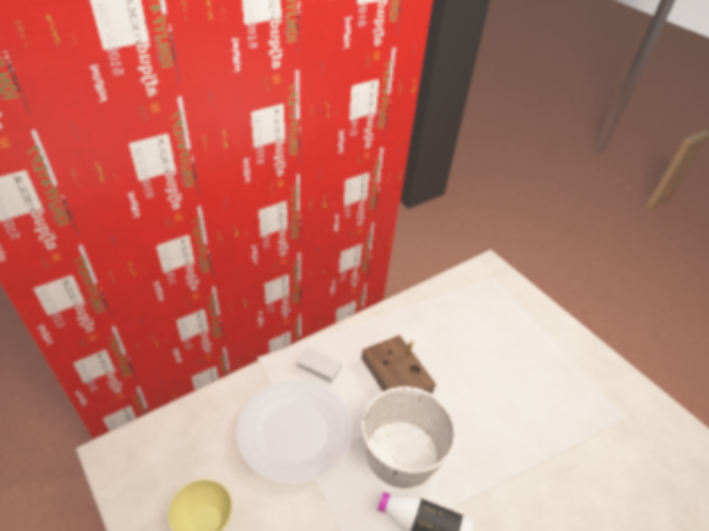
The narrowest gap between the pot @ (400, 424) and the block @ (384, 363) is 1.7 cm.
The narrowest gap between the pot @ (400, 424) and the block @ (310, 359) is 11.5 cm.
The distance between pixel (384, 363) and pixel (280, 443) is 23.8 cm.
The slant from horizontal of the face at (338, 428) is 17 degrees.
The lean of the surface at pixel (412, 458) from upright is 90 degrees.
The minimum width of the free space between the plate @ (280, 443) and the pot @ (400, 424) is 2.3 cm.
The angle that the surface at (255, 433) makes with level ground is 18 degrees.
